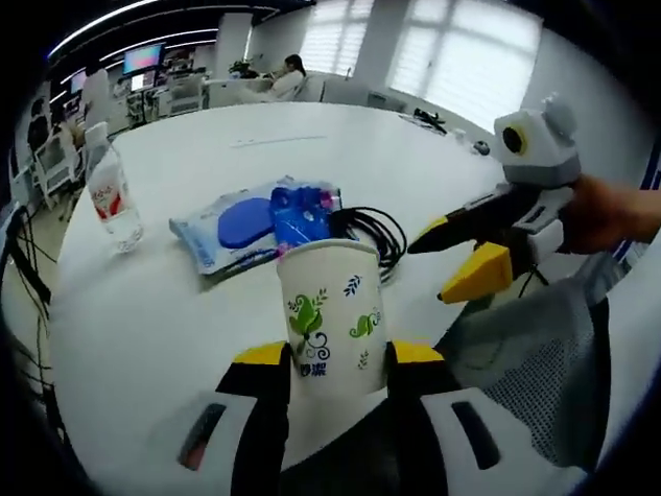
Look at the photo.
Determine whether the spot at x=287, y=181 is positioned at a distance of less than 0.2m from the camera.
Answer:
no
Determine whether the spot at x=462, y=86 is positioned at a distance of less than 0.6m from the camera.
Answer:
no
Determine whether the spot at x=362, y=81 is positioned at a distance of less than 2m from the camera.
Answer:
no
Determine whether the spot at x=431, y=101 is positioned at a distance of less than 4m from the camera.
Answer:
yes
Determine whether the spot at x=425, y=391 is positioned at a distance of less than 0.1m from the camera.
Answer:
yes
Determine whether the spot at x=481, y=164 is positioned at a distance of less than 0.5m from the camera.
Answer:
no
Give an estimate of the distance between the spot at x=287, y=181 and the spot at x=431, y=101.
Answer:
2.63m
